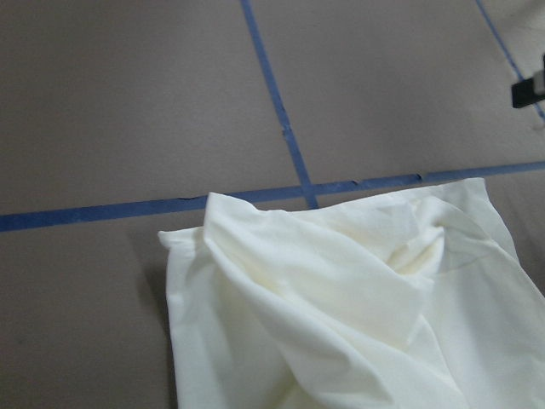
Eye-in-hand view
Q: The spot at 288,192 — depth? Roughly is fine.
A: 306mm
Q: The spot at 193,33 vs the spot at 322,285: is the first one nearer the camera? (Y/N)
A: N
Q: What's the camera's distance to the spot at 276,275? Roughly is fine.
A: 254mm
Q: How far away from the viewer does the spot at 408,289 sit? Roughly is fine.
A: 286mm
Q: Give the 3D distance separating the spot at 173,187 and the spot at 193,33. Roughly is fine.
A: 151mm
